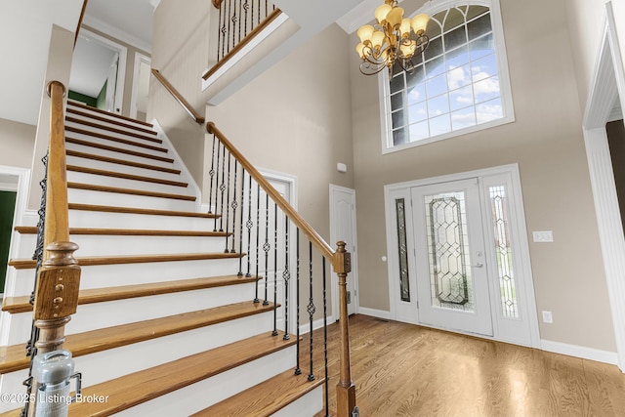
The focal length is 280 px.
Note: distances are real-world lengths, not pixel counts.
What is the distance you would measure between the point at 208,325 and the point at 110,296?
1.90 feet

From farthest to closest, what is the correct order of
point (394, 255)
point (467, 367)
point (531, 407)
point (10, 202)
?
point (10, 202), point (394, 255), point (467, 367), point (531, 407)

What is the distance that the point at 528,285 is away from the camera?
330cm

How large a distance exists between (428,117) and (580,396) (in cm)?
363

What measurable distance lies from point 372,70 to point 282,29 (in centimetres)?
340

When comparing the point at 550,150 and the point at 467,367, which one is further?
the point at 550,150

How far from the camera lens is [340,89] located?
16.6ft

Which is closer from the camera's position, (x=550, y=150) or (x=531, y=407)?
(x=531, y=407)

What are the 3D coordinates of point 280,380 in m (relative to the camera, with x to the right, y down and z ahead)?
(-0.20, 1.09, 1.80)

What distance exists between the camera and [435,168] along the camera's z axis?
4121 millimetres

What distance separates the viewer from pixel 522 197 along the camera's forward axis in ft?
11.2

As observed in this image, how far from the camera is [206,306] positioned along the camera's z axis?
2.04 metres

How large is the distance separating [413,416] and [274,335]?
1.15 m

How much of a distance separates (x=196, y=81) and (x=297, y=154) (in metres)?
1.55

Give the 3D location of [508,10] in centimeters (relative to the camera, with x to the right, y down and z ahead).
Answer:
(255, -258, 368)

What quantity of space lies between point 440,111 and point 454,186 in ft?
3.93

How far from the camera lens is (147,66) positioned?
6.16 metres

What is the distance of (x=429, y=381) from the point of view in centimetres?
252

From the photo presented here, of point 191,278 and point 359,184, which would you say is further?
point 359,184

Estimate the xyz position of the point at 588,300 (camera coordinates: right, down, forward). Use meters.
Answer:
(2.90, 0.96, 2.97)

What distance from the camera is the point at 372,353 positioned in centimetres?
312

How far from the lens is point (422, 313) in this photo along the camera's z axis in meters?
4.06

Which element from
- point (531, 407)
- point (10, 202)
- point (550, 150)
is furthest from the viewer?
point (10, 202)
